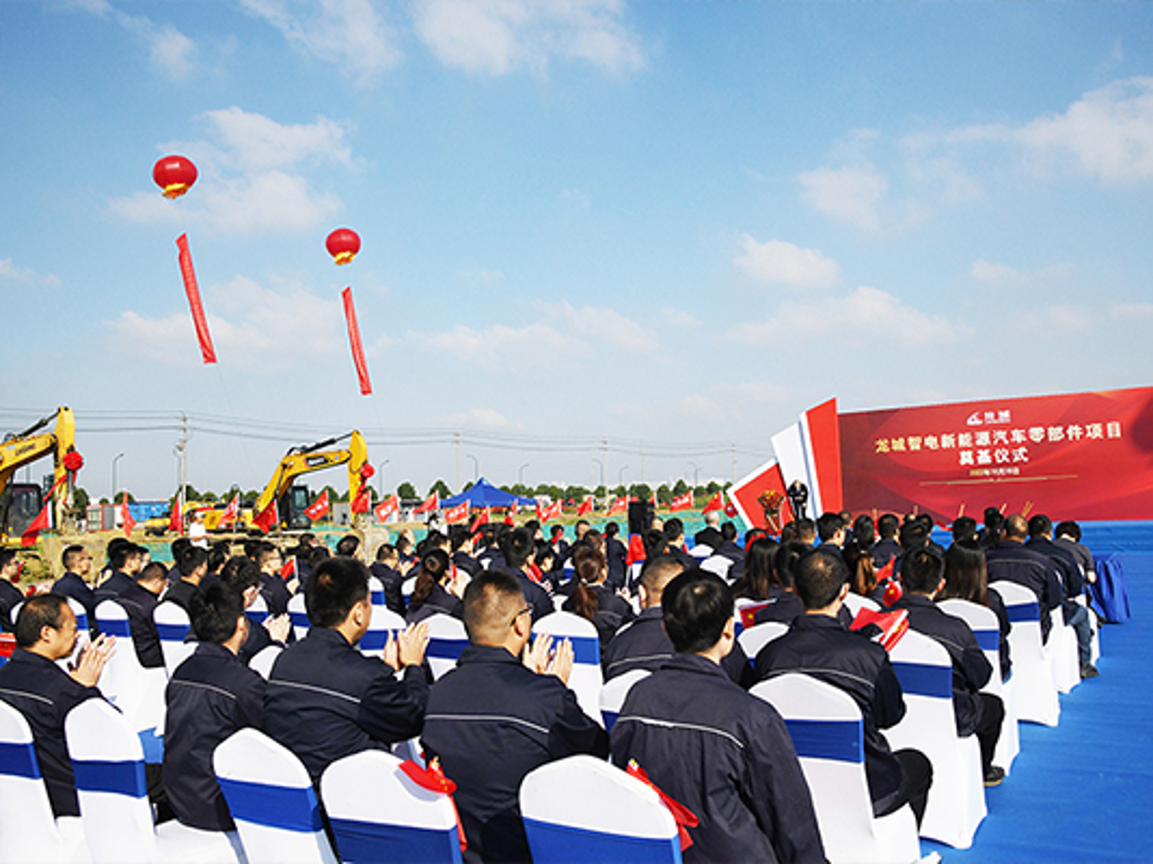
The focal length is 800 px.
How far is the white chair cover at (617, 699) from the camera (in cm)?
291.6
